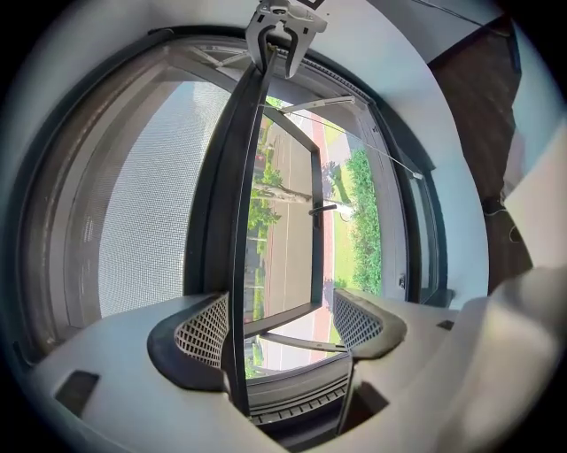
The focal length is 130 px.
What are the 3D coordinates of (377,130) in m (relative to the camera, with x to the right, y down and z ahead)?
(0.313, -0.324, 0.337)

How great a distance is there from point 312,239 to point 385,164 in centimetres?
38.8

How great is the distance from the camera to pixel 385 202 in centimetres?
33.1

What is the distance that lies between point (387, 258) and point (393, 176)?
229mm

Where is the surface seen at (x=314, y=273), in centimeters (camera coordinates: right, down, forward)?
(12.5, 19.5, 52.7)

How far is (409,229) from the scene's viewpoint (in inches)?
9.88

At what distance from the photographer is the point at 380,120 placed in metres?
0.324

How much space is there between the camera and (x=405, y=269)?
0.813 ft

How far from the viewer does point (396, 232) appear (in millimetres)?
289

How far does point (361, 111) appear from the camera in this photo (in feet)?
1.376

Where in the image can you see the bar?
(239, 203)

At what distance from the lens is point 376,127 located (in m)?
0.338

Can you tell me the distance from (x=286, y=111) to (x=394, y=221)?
577 millimetres

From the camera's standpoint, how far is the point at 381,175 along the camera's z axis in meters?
0.346
